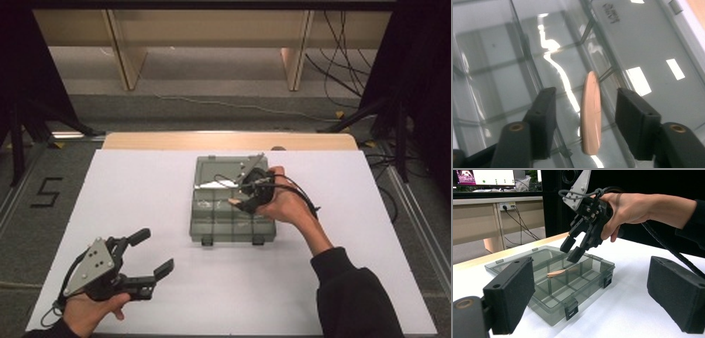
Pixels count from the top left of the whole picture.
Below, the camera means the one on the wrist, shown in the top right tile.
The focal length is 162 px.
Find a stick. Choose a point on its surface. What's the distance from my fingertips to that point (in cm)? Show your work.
Where the fingertips would meet: at (584, 98), depth ≈ 11.2 cm
Stick: at (591, 111), depth ≈ 15.5 cm
Ahead = object depth - fingertip depth = 15.5 - 11.2 = 4.3 cm
Right of the fingertips ≈ 1.0 cm
Down from the fingertips ≈ 1.5 cm
Total distance = √(ahead² + right² + down²) = √(4.3² + 1.0² + 1.5²) = 4.7 cm
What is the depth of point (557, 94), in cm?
16.4
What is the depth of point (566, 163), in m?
0.148
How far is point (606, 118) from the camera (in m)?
0.166
